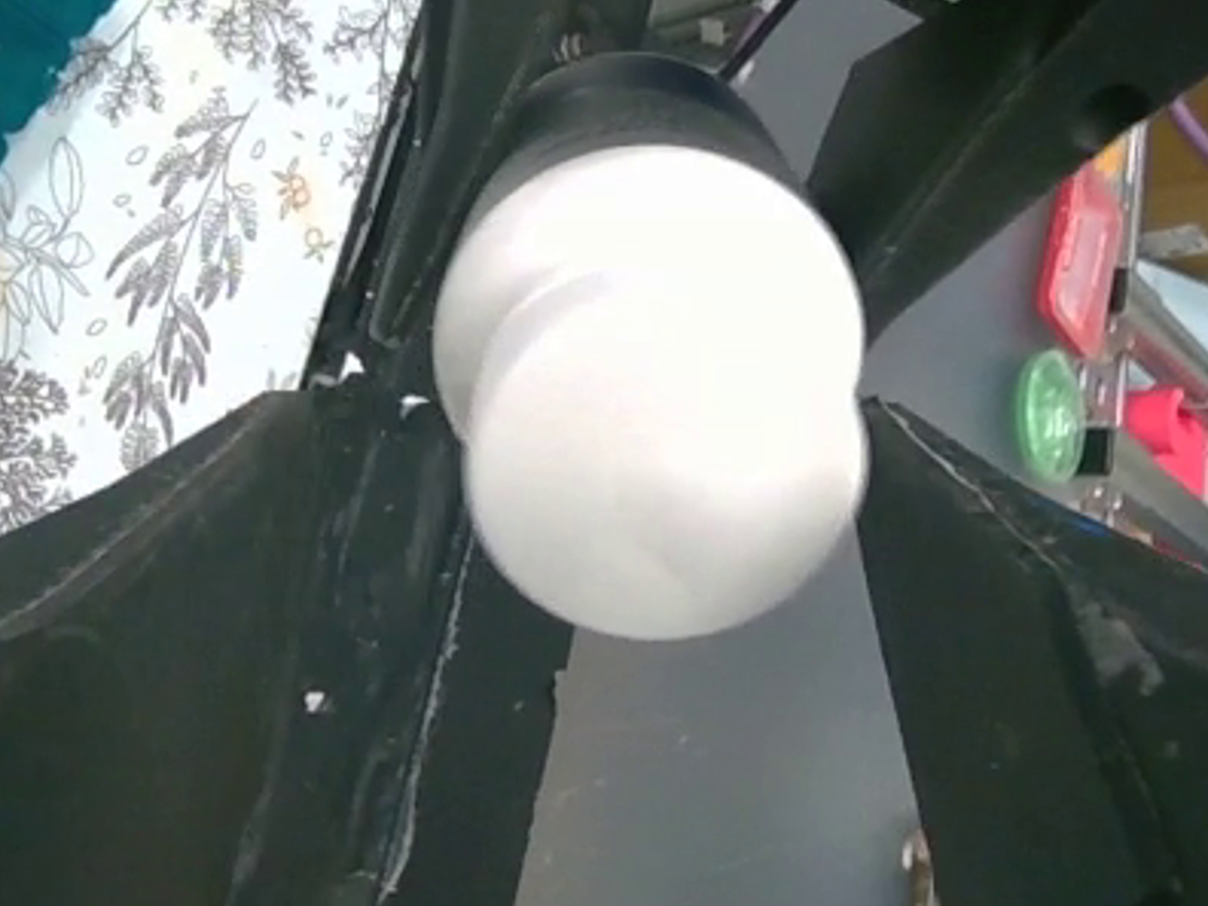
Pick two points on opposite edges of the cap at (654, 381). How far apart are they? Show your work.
True size ≈ 5.2 cm
Edges: (619, 147), (694, 636)
Apparent size = sqrt((694 - 619)^2 + (636 - 147)^2) = 495 px
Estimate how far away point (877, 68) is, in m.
0.189
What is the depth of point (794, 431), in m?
0.114
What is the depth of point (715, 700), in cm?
47.2
